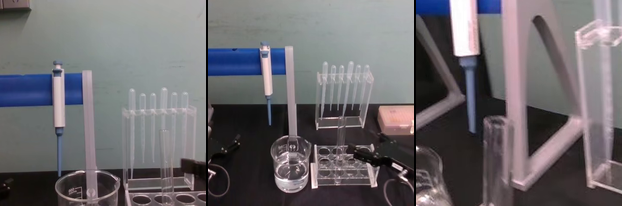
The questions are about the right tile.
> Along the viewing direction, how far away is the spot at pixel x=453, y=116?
64.3 cm
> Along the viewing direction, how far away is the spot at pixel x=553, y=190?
41.8 cm
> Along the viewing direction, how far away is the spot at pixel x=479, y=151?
52.1 cm
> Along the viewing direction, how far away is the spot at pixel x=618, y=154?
45.0 cm
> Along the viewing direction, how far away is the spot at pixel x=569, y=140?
49.0 cm
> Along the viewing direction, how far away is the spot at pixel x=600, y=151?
40.0 cm
